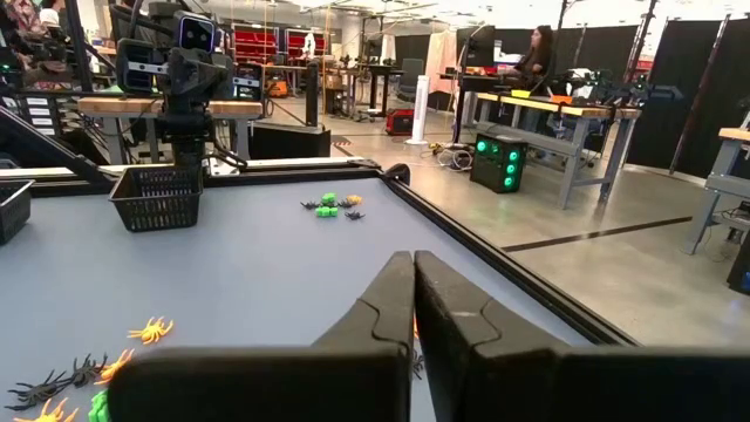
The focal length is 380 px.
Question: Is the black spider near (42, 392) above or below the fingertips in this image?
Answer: Below.

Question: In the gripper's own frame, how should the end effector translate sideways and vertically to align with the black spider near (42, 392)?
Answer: 0.247 m left / 0.160 m down.

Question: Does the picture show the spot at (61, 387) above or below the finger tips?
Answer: Below.

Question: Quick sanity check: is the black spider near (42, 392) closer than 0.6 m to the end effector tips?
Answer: Yes.

